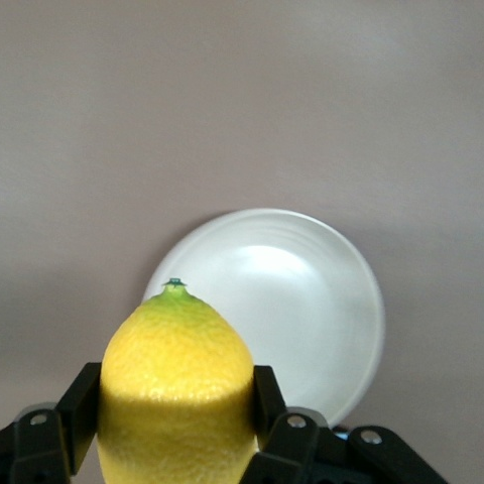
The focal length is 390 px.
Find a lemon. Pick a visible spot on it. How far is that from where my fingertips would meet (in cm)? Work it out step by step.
Where the fingertips would meet: at (178, 394), depth ≈ 16.4 cm
Lemon: at (174, 389), depth ≈ 12.8 cm
Ahead = object depth - fingertip depth = 12.8 - 16.4 = -3.6 cm
Right of the fingertips ≈ 0.1 cm
Down from the fingertips ≈ -1.5 cm
Straight-line distance = sqrt(ahead^2 + right^2 + down^2) = sqrt((-3.6)^2 + 0.1^2 + (-1.5)^2) = 3.9 cm
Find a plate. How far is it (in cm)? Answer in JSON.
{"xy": [300, 301], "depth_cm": 32.6}
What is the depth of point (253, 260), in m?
0.317
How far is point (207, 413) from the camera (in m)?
0.127
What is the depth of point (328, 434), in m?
0.115
